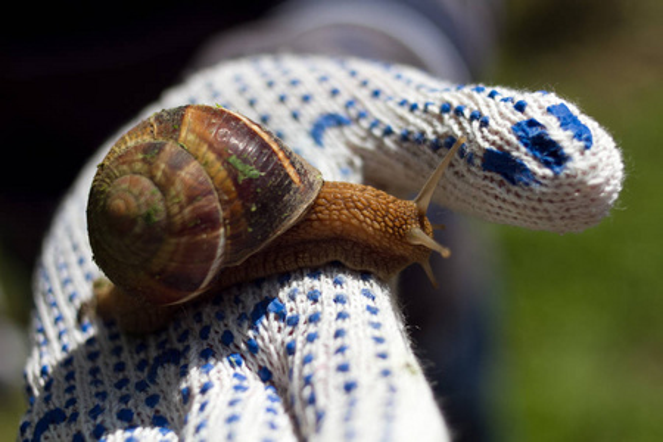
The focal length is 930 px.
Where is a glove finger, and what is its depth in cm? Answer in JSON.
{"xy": [420, 131], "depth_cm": 16.8}
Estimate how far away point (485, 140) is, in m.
0.155
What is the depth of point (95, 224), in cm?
15.2
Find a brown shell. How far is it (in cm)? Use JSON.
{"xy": [193, 201], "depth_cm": 15.0}
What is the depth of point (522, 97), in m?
0.154
